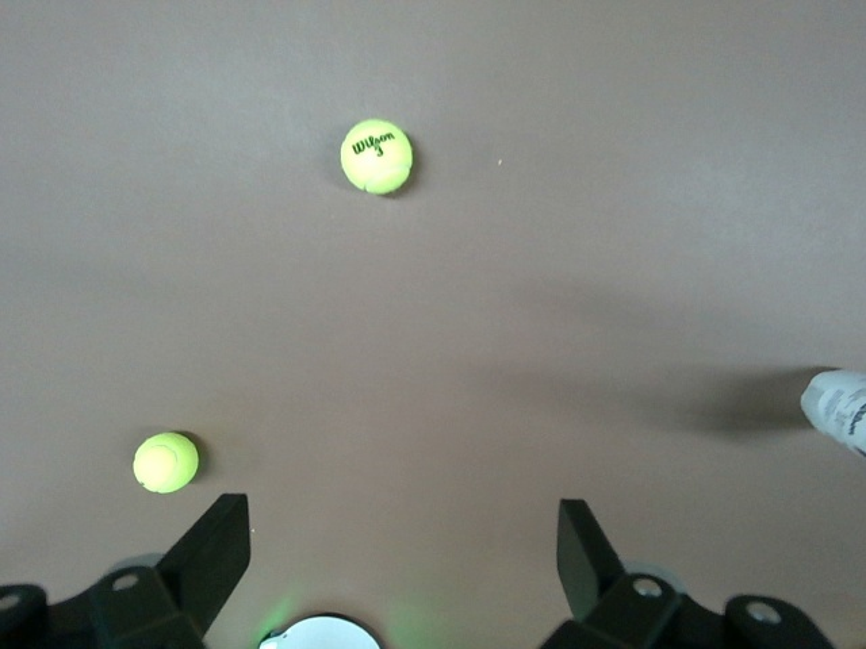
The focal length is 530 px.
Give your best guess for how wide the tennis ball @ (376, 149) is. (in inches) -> about 2.6in
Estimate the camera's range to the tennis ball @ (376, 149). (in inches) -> about 18.9in
